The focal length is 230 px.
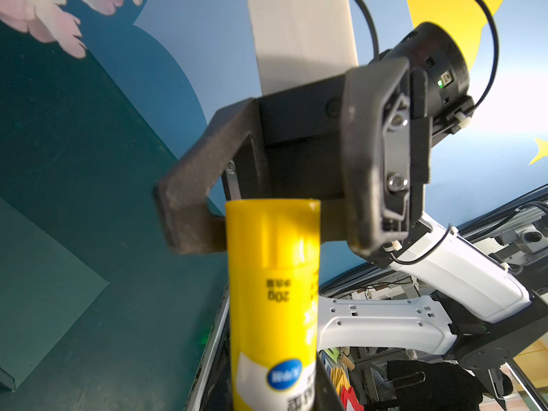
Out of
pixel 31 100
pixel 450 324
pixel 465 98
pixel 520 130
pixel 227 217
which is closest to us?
pixel 227 217

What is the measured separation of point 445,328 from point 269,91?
0.373 metres

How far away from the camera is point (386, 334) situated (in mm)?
318

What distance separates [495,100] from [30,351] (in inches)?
29.61

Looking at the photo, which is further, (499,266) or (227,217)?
(499,266)

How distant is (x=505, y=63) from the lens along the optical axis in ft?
1.414

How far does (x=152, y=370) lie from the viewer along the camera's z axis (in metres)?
0.256

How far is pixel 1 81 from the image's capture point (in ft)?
0.883

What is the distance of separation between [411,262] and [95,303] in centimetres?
35.0

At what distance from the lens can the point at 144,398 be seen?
23.6cm

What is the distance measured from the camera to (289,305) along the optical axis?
62mm

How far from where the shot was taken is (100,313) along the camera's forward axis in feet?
0.787

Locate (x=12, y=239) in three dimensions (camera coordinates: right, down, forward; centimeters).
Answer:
(-24.4, 3.0, 21.0)

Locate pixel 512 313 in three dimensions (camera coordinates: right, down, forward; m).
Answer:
(0.298, 0.126, 0.282)

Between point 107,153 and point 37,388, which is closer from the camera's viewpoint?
point 37,388

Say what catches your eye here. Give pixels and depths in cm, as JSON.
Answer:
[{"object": "glue stick", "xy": [272, 285], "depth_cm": 6.1}]

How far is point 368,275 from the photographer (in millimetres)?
626

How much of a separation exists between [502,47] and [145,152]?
2.140ft
